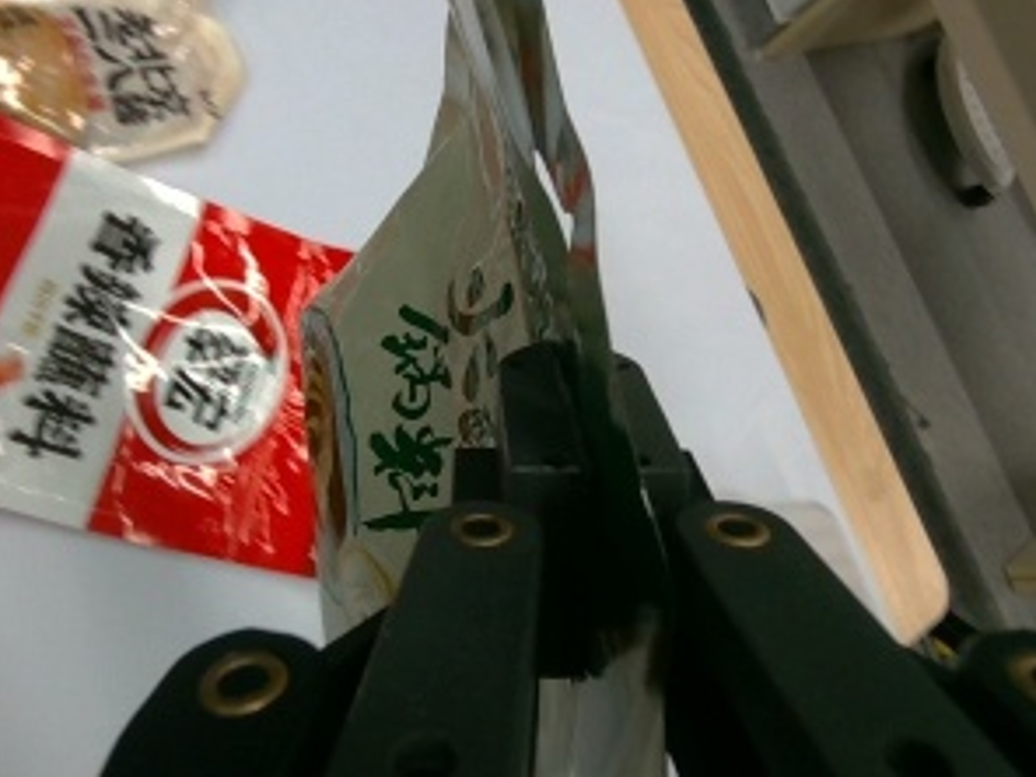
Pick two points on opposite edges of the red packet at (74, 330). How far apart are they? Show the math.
Actual size ≈ 15.2 cm
Edges: (23, 513), (119, 170)
Apparent size = √((119 − 23)² + (513 − 170)²) = 356 px
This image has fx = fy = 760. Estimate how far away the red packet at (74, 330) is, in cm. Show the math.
Depth = focal length × actual size / apparent size = 760 × 15.2 / 356 = 32.4 cm
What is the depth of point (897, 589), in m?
0.51
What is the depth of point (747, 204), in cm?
54.9
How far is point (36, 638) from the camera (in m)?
0.29
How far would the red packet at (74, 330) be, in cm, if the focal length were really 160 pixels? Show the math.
Depth = focal length × actual size / apparent size = 160 × 15.2 / 356 = 6.8 cm
